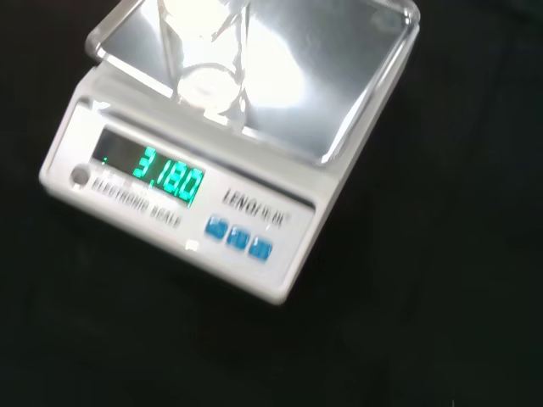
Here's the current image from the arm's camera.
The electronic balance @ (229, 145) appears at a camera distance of 33.8 cm.
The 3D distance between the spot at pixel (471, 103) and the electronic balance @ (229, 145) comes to 22.5 cm.
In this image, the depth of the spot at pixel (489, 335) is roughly 35.6 cm.
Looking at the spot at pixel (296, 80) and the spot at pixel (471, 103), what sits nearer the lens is the spot at pixel (296, 80).
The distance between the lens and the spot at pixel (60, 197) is 35.8 cm.
